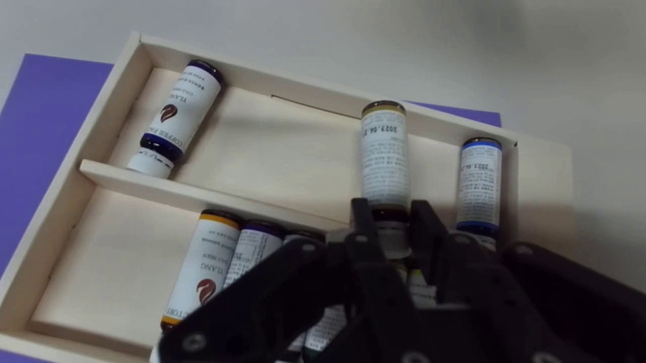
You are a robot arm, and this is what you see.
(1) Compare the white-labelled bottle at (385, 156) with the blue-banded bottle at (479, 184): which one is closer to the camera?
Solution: white-labelled bottle
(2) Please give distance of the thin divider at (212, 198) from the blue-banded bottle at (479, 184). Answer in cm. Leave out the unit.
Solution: 15.7
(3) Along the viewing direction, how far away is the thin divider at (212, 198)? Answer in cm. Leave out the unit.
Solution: 19.8
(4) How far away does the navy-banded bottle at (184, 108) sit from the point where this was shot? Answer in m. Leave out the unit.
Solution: 0.214
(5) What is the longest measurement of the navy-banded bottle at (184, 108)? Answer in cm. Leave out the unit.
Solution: 7.7
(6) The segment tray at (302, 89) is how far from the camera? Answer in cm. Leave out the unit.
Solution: 23.9
